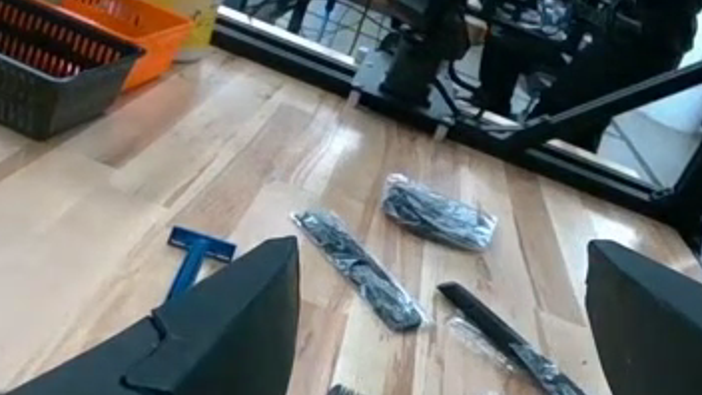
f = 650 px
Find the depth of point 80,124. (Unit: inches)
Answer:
19.2 inches
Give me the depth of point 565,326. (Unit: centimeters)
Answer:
47.6 centimeters
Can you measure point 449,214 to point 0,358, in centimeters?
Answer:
35.7 centimeters
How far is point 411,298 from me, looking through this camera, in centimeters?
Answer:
43.9 centimeters
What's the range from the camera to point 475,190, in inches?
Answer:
25.6 inches
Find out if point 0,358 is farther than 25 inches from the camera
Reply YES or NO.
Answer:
NO
